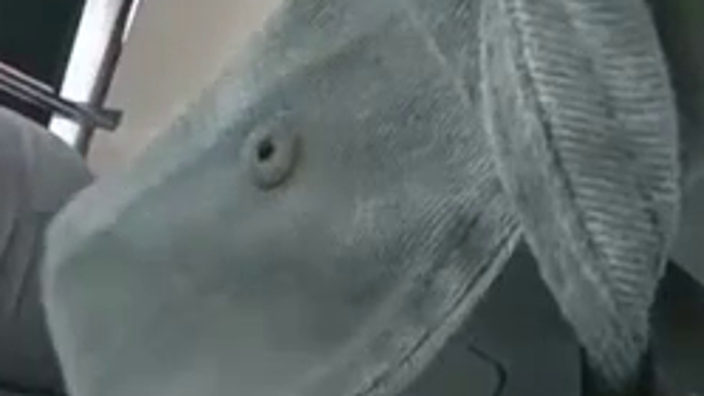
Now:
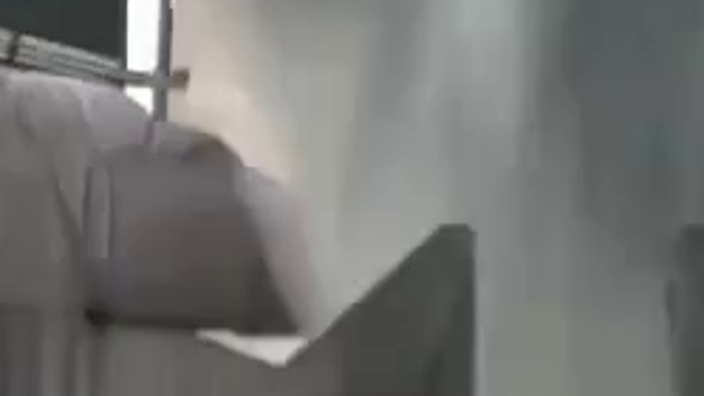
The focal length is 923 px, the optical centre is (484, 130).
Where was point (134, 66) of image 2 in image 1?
[67, 95]
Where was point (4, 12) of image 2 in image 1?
out of view
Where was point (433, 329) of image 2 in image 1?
on the gripper
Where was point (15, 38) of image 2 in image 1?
out of view
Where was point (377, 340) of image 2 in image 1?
on the gripper
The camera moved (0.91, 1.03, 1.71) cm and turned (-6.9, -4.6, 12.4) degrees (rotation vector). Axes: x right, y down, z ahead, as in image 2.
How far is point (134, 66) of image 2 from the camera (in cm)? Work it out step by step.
In image 1: (67, 95)
Lens distortion: small
Without the rotation = (67, 95) rotated by (6.9, 4.6, -12.4) degrees = (141, 67)
Shift in x = 141 - 134 = 7 px, too small to triangulate
Depth by eye: about 260.5 cm
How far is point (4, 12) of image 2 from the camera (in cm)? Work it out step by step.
In image 1: out of view, so can't triangulate
Depth by eye: about 237.5 cm
